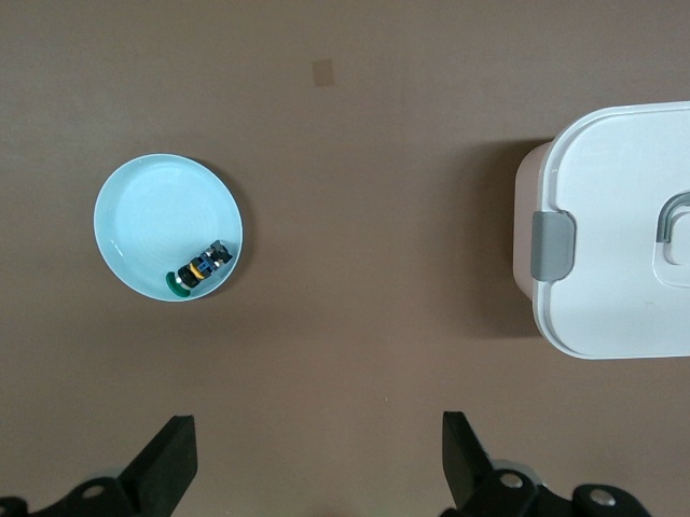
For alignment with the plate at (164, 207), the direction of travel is left.
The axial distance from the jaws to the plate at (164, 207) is 0.371 metres.
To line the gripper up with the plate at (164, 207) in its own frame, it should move 0.223 metres to the left and 0.101 metres up.
